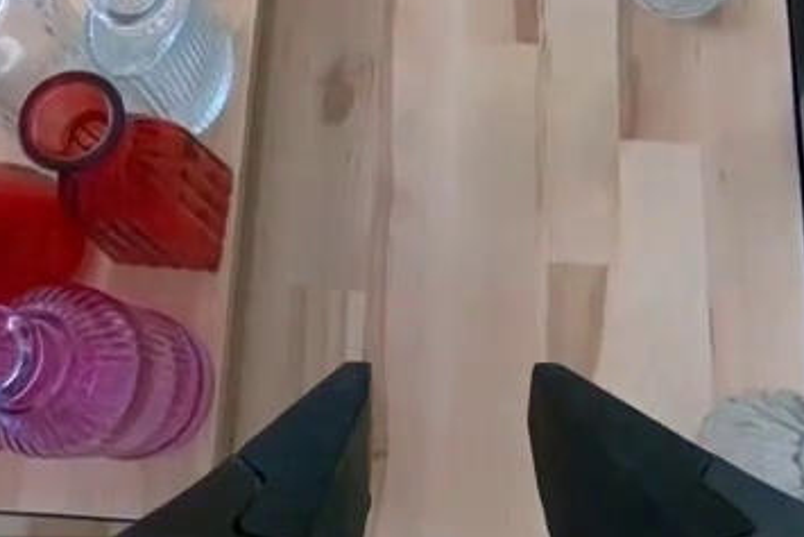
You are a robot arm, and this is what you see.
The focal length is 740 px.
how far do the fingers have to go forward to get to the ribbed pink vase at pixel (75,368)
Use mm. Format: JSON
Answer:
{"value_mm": 113}
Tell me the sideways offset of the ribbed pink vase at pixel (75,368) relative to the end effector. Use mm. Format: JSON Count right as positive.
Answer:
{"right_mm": -113}
